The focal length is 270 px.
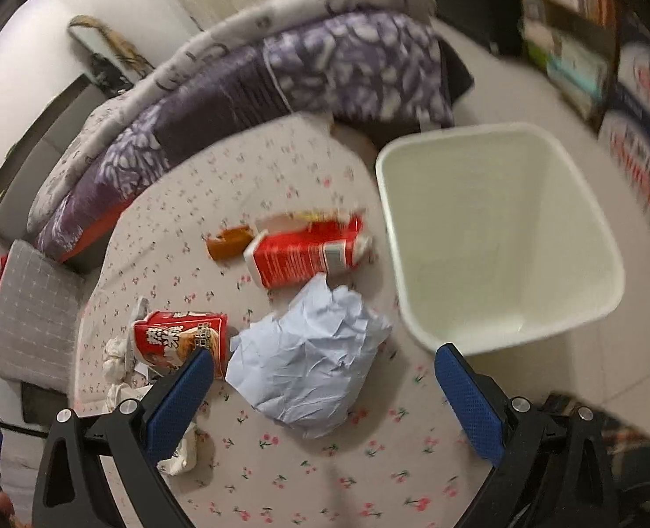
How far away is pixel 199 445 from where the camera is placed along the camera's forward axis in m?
0.197

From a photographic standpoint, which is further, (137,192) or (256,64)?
(137,192)

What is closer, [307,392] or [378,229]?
[307,392]

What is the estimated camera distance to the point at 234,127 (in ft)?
1.373

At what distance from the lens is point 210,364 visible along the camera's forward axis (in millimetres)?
102

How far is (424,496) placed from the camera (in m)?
0.124

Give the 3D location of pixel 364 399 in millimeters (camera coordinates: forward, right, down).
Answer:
(173, 28, 95)

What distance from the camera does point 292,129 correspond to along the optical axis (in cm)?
34.0

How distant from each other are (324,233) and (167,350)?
0.155 m

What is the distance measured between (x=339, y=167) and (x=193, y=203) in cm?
20.7

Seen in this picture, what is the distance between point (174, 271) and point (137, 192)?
40.5 centimetres

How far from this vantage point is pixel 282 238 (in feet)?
0.701

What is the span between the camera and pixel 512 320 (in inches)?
13.93

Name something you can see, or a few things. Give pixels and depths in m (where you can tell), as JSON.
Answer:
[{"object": "single white bin", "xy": [505, 335]}, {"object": "table", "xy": [330, 488], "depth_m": 0.149}]

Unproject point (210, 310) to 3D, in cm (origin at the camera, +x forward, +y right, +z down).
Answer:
(25.7, -11.7, 4.7)

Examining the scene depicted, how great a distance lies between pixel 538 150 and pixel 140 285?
0.550 metres

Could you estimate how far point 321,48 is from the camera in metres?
0.312
